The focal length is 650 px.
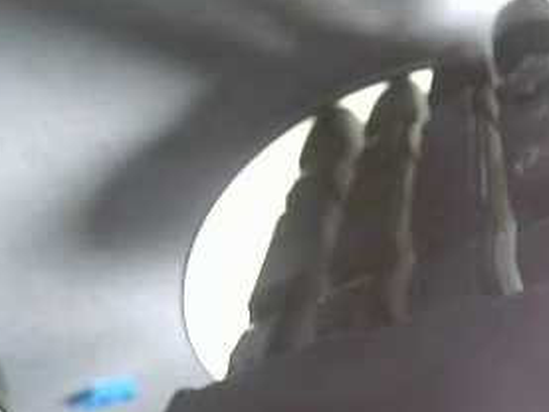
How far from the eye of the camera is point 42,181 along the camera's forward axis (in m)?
0.22

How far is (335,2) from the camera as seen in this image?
181mm

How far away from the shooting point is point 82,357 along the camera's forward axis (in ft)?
1.43

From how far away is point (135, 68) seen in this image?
181 millimetres

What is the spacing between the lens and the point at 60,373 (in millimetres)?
454

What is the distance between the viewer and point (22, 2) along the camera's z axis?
151 millimetres

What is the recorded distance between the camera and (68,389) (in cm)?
49.9

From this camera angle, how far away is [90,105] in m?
0.19

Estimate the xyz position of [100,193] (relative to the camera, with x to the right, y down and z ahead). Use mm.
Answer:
(-63, -5, 239)

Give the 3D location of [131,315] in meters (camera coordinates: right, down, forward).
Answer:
(-0.082, 0.064, 0.379)

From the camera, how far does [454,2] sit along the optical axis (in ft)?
0.64

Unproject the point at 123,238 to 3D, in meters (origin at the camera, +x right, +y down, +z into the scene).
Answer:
(-0.064, 0.014, 0.279)
